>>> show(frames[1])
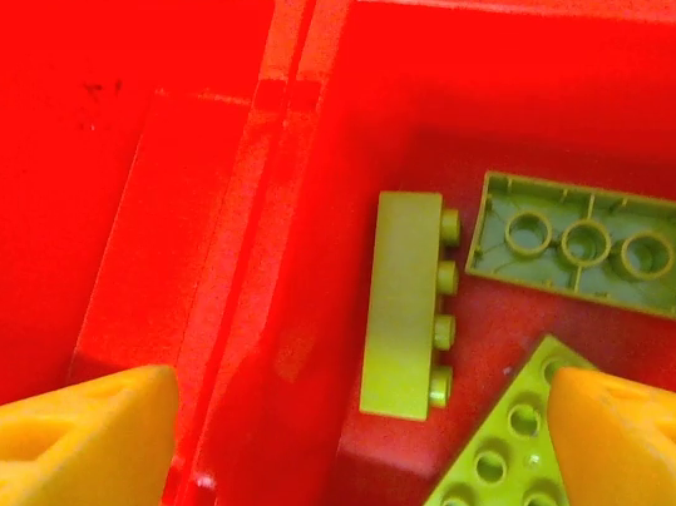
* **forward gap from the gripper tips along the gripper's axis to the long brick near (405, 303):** 4.5 cm
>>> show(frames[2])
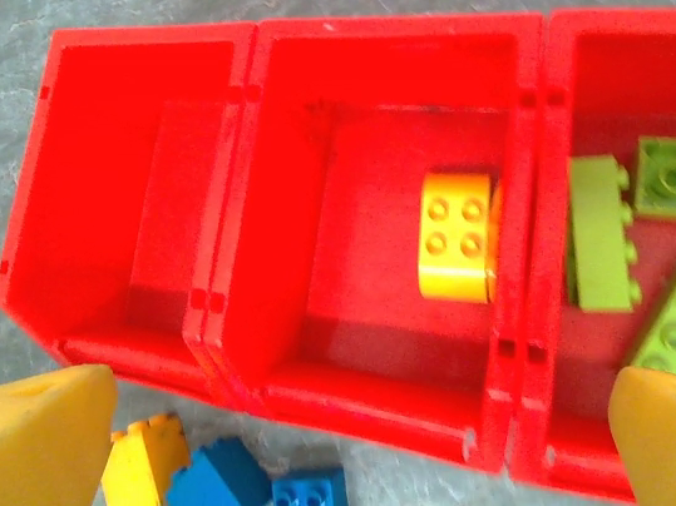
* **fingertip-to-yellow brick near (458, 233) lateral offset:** Right by 4.4 cm
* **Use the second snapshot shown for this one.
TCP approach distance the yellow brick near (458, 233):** 13.3 cm
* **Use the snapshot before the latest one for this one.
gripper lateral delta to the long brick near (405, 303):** Right by 1.2 cm
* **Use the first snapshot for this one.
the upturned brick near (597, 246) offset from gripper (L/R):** Right by 6.6 cm
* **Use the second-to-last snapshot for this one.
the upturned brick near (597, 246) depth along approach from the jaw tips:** 5.1 cm
